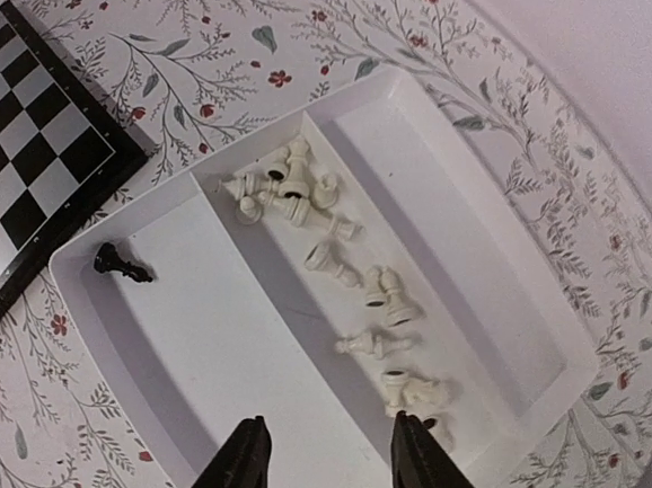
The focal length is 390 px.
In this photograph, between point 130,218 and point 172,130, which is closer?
point 130,218

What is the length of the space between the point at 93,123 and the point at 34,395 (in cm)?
19.1

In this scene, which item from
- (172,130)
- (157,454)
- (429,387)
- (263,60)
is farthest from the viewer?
(263,60)

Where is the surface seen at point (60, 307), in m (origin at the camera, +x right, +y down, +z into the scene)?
(-0.175, 0.042, 0.210)

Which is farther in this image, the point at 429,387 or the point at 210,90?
the point at 210,90

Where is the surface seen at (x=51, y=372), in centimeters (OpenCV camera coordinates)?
(-18.0, 8.5, 19.8)

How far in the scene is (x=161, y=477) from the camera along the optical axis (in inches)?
7.69

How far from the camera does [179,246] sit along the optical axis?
0.230 m

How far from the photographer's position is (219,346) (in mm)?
219

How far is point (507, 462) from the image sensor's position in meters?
0.200

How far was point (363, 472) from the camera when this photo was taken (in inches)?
8.34

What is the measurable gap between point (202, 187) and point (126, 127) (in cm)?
8.6

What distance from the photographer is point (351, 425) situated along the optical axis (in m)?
0.218

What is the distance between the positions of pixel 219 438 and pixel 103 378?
0.078 m

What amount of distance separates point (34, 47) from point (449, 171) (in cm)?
35.8

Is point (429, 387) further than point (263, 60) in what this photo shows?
No

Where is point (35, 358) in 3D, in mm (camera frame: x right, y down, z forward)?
(-193, 78, 198)

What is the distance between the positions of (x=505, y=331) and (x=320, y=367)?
0.133 metres

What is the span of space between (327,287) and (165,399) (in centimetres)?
12.3

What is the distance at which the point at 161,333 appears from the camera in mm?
216

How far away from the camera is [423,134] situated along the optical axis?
0.269 meters

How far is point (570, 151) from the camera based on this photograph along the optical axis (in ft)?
0.990

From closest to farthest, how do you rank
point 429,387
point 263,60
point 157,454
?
point 157,454
point 429,387
point 263,60
